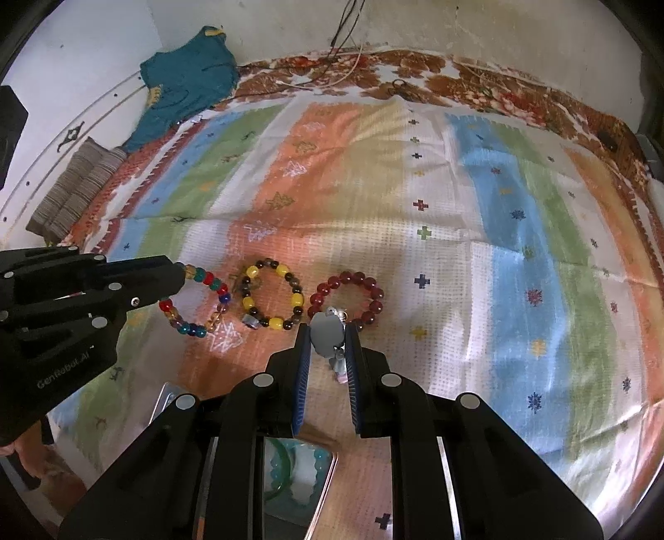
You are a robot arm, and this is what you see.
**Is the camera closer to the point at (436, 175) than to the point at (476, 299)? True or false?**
false

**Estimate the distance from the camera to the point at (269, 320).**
Approximately 24.5cm.

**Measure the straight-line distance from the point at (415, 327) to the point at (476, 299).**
Just about 7.3cm.

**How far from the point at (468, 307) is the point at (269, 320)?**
About 19.9cm apart.

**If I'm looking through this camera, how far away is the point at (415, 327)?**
22.7cm.

